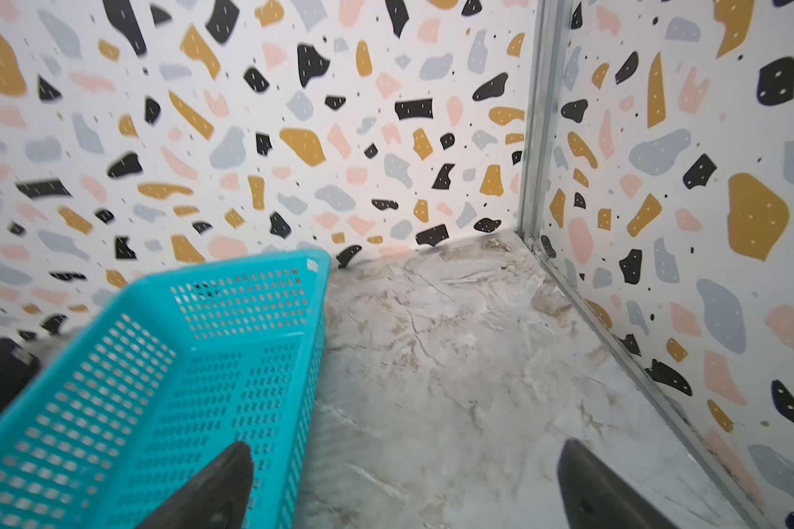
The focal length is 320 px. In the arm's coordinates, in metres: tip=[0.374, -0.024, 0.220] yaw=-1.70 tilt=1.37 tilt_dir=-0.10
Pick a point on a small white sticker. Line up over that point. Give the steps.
Small white sticker: at (312, 265)
Going straight down, the gripper lands: below the picture
Error right in the picture ≈ -0.133 m
Error up in the picture ≈ 0.260 m
Picture right, in the arm's axes = (cos(yaw), sin(yaw)) = (cos(-1.70), sin(-1.70)) = (-0.129, -0.992)
Picture up, in the arm's axes = (-sin(yaw), cos(yaw)) = (0.992, -0.129)
Move = error right × picture right + error up × picture up = -0.133 × (-0.129, -0.992) + 0.260 × (0.992, -0.129) = (0.275, 0.098) m
New position = tip + move = (0.374, -0.024) + (0.275, 0.098) = (0.649, 0.074) m
Length of the move = √(0.275² + 0.098²) = 0.292 m
Lined up to begin with (within 0.02 m)? 0.292 ≥ 0.02, so no
